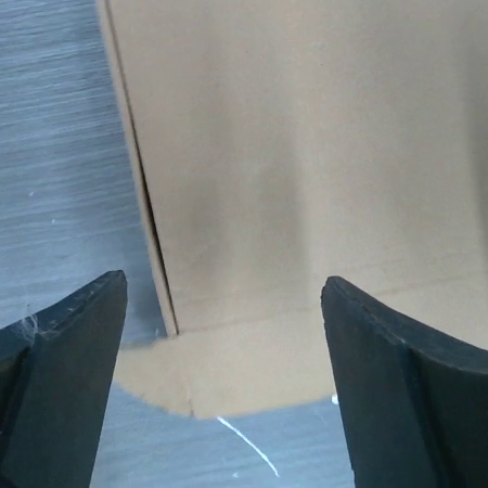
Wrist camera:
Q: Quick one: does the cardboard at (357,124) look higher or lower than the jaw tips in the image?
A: Higher.
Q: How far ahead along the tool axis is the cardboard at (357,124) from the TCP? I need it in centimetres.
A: 9.8
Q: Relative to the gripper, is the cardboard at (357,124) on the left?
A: No.
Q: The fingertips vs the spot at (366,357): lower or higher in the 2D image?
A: Higher.
